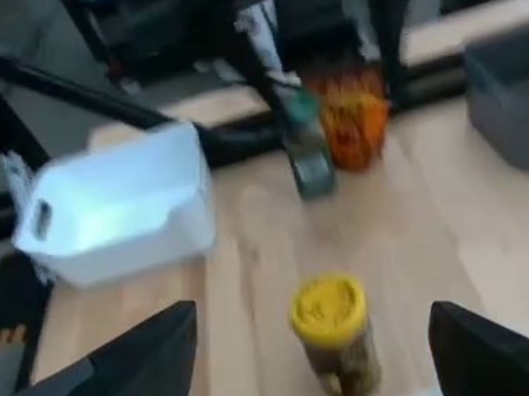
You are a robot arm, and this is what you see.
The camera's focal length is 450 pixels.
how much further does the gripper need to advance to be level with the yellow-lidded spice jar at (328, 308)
14.6 cm more.

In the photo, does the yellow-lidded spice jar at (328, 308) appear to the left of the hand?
No

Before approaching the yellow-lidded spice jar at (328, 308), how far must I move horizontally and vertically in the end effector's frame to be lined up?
It's 2.4 cm to the right and 7.8 cm down in the gripper's frame.

